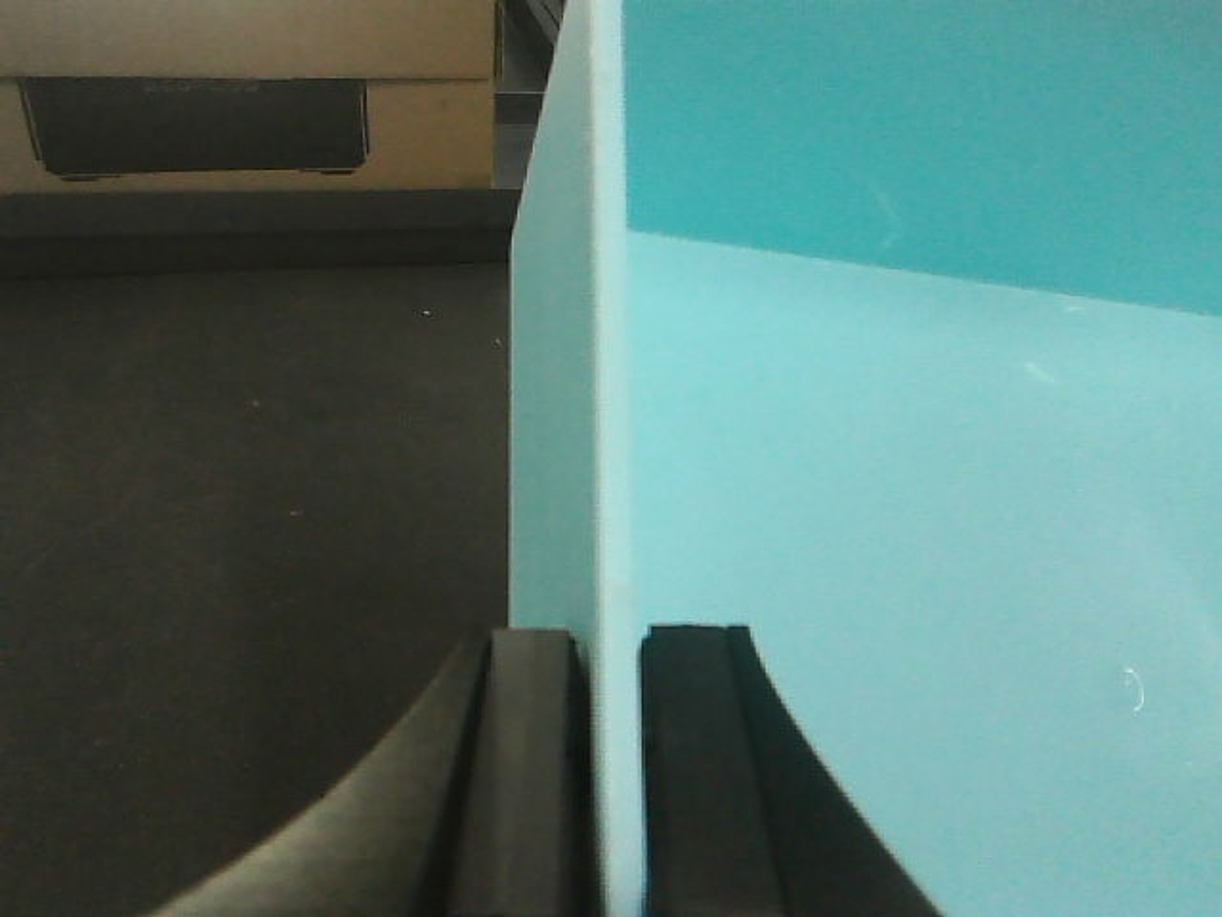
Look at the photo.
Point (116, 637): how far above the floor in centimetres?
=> 0.0
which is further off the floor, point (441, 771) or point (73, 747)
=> point (441, 771)
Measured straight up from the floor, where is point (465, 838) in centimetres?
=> 40.7
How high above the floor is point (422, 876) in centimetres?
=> 41.5
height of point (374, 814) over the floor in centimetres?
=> 41.0
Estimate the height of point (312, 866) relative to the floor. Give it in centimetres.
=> 41.2
